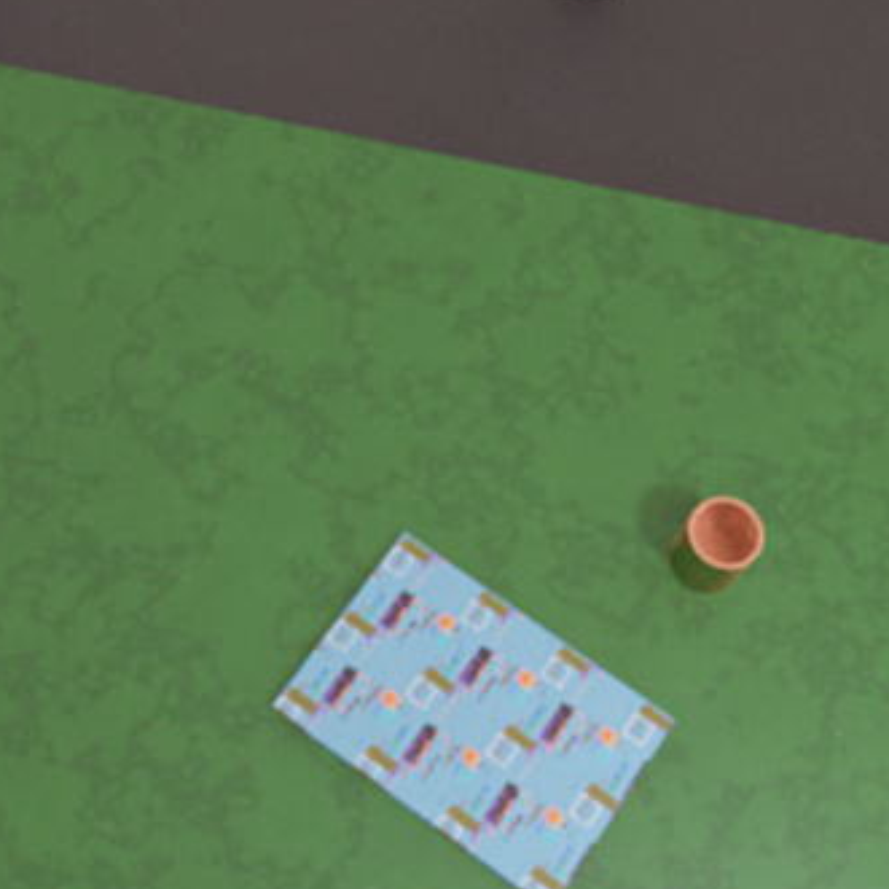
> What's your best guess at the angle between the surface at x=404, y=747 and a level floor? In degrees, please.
0 deg
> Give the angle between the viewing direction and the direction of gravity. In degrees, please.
23 deg
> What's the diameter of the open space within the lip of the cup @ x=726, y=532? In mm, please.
46 mm
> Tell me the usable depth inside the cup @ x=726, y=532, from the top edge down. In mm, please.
55 mm
